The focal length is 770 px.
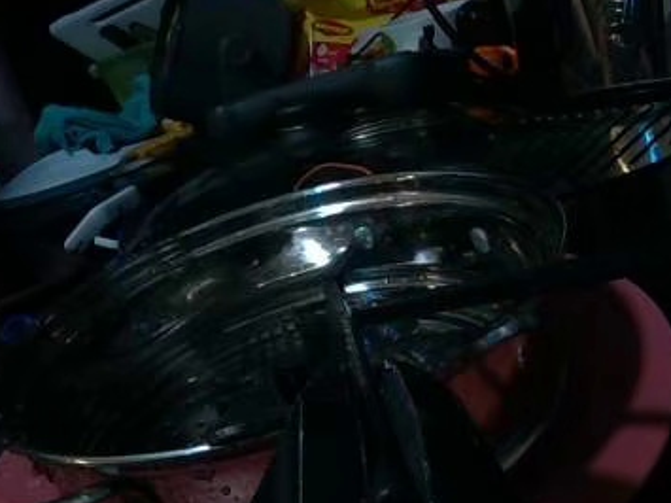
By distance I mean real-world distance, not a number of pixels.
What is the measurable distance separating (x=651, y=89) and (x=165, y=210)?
35.1 cm

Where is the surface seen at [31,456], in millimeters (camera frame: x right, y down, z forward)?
(-71, 48, 175)

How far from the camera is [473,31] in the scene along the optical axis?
589 millimetres

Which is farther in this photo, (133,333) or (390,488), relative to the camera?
(133,333)

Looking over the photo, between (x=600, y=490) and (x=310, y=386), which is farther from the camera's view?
(x=600, y=490)

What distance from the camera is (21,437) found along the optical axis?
18.4 cm

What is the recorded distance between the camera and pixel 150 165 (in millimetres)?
795

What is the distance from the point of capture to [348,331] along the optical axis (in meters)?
0.131

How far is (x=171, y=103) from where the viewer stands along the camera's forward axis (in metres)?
0.705

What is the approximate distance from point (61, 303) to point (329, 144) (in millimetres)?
291

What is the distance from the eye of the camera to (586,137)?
1.148 feet

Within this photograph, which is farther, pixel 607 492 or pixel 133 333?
pixel 133 333

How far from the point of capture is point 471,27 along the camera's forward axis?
0.591 m

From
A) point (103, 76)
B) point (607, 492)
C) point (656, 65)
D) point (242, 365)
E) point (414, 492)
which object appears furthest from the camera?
point (103, 76)

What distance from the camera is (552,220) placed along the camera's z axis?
20.2 centimetres

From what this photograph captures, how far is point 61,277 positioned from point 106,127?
1.433ft

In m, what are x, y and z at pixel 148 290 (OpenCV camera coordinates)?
(-0.066, 0.014, 0.267)

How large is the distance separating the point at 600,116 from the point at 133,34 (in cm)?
74.5

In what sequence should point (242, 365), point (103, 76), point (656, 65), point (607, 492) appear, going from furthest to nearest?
point (103, 76) → point (656, 65) → point (242, 365) → point (607, 492)

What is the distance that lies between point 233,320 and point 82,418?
60 mm

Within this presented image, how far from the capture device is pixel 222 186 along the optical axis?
56.4cm

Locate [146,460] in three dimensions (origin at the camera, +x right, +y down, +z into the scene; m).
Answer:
(-0.040, 0.044, 0.159)

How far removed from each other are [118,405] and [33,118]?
35.68 inches
